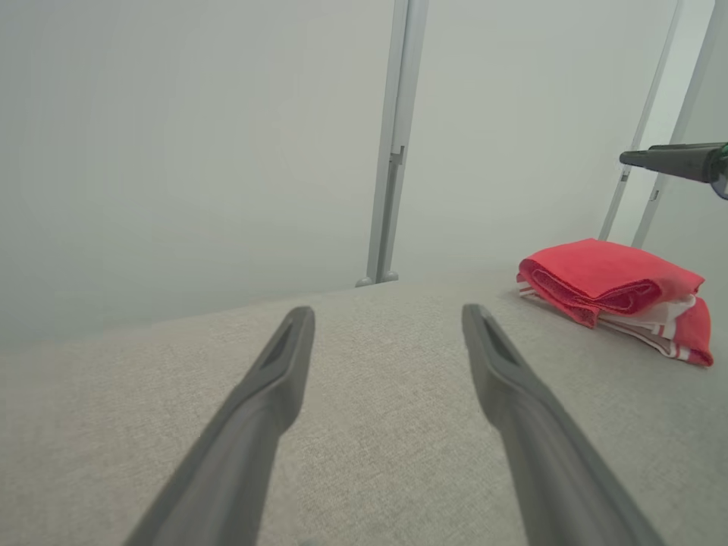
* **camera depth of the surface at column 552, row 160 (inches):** 37.5
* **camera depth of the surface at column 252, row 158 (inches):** 22.4
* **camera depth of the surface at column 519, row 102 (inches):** 32.6
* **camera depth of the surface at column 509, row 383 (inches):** 2.9
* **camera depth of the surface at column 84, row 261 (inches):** 19.3
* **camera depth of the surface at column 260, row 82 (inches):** 21.3
